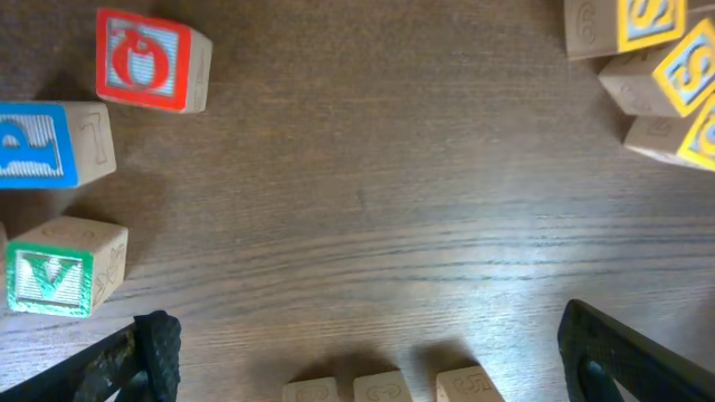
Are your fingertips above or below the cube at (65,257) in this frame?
Below.
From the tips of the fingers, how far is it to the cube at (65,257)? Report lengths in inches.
Approximately 4.8 inches.
